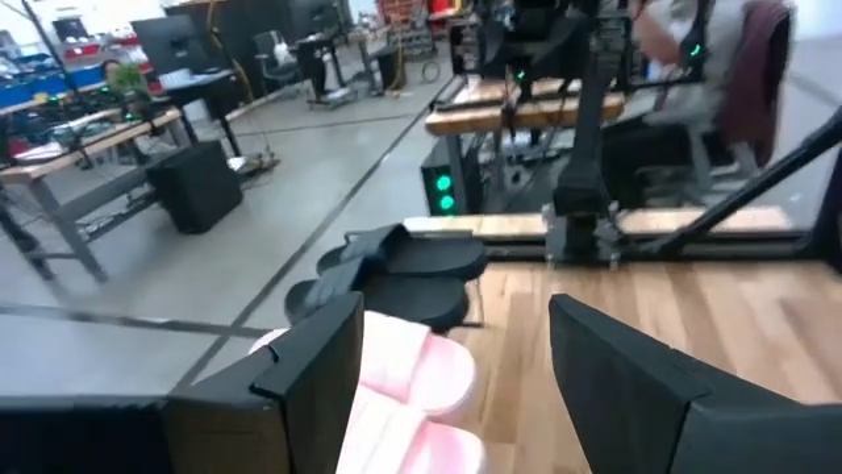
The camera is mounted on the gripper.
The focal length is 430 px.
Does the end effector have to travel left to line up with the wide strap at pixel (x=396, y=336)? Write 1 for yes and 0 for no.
1
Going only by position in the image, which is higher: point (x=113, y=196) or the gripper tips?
point (x=113, y=196)
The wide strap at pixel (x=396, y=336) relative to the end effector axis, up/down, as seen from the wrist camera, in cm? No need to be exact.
down: 17 centimetres
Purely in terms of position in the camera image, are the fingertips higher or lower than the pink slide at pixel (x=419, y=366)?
higher
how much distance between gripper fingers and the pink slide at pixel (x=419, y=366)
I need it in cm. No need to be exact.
approx. 30 centimetres
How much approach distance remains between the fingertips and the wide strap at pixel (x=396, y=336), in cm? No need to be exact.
approx. 26 centimetres
